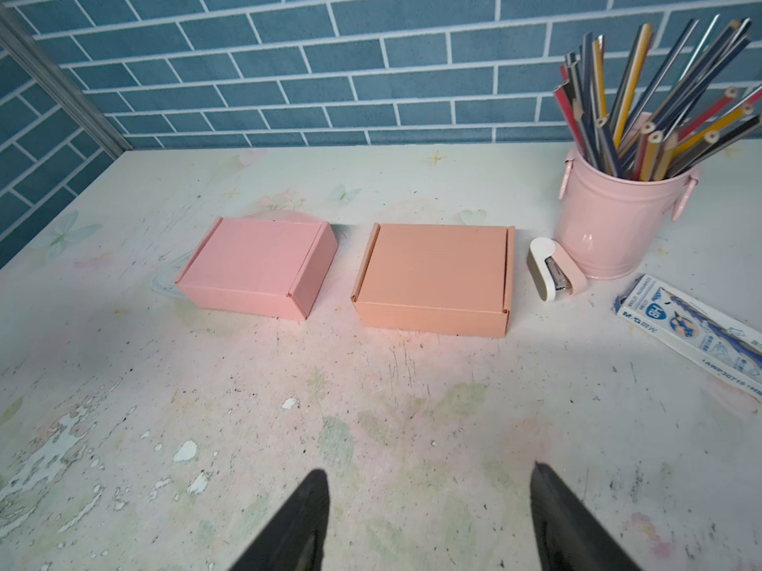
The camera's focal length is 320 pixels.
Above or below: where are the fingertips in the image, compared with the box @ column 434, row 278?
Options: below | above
below
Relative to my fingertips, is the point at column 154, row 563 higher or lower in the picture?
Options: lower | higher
lower
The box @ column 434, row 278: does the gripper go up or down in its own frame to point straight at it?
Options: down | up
down
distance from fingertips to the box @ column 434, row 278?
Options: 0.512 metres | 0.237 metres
0.237 metres
